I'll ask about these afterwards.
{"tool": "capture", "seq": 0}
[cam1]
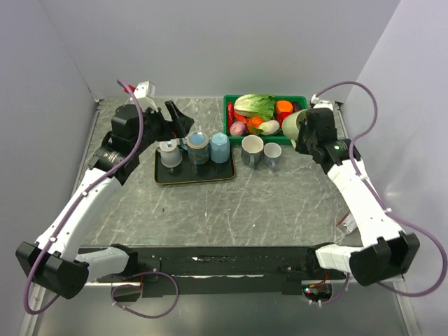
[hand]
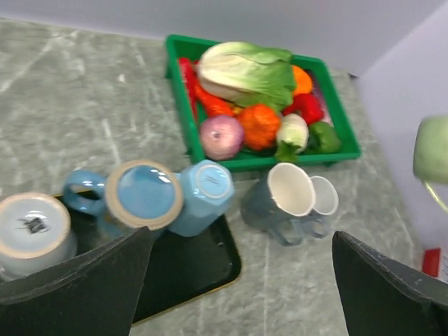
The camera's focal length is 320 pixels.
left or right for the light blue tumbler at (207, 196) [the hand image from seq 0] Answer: Left.
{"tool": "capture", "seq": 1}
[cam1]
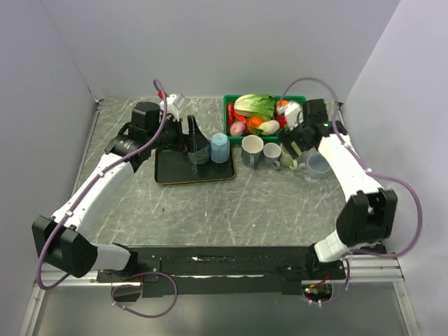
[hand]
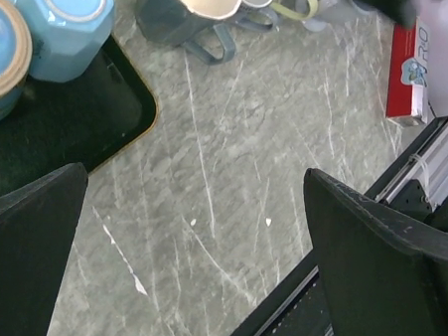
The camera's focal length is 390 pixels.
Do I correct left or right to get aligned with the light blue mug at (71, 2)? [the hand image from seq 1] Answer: Left.
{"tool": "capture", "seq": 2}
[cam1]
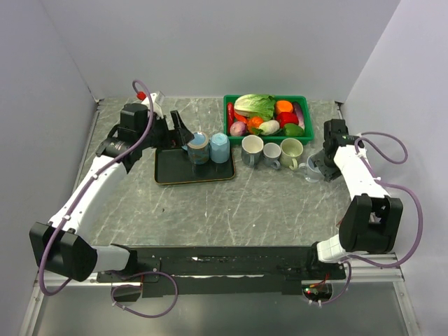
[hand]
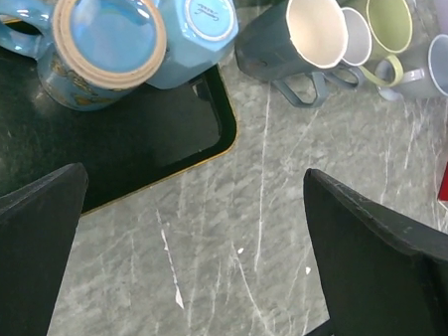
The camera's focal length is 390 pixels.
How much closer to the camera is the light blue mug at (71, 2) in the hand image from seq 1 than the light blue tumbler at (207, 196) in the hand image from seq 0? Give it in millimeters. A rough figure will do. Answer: 102 millimetres.
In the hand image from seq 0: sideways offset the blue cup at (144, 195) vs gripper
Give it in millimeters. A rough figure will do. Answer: Left by 115 millimetres.
